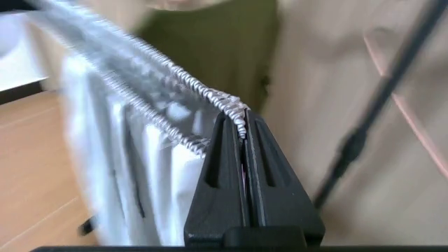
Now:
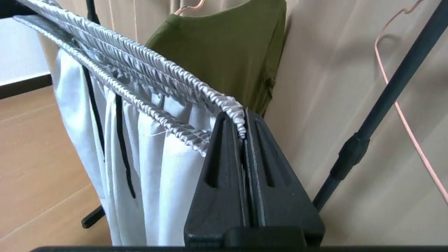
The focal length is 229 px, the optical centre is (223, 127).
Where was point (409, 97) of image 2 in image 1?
[408, 89]
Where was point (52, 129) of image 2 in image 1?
[49, 134]
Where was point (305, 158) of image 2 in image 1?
[304, 155]
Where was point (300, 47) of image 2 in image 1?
[294, 43]
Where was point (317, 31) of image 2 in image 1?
[311, 25]
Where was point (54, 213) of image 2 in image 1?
[53, 220]
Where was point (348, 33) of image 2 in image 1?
[342, 26]
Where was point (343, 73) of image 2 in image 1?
[339, 67]
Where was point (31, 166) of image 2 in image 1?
[29, 173]
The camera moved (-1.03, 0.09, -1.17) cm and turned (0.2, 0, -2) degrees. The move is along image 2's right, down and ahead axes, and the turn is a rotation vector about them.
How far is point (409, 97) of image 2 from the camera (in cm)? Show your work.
Same point in image 1: (408, 89)
Lens distortion: small
Without the rotation = (408, 89) rotated by (-0.2, 0, 2) degrees = (409, 96)
Parallax in y = 96 - 97 = -1 px, too small to triangulate
Depth ≈ 46.5 cm
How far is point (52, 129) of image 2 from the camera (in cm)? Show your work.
Same point in image 1: (49, 134)
Lens distortion: small
Without the rotation = (49, 134) rotated by (-0.2, 0, 2) degrees = (49, 129)
Parallax in x = 49 - 52 = -3 px, too small to triangulate
Depth ≈ 129.3 cm
